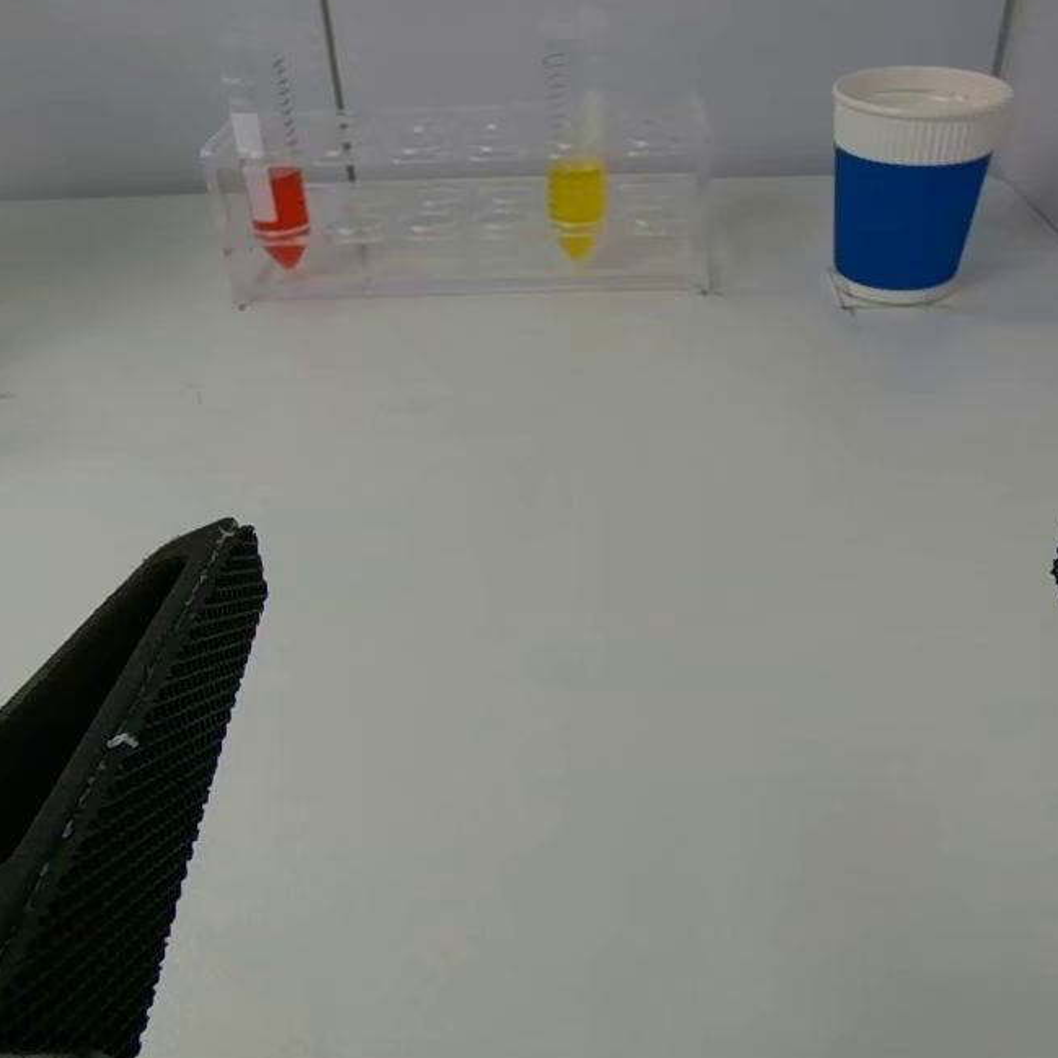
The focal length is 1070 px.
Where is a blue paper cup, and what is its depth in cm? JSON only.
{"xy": [915, 114], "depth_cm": 44.0}
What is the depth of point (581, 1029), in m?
0.224
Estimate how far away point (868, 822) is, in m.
0.265
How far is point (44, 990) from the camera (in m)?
0.072
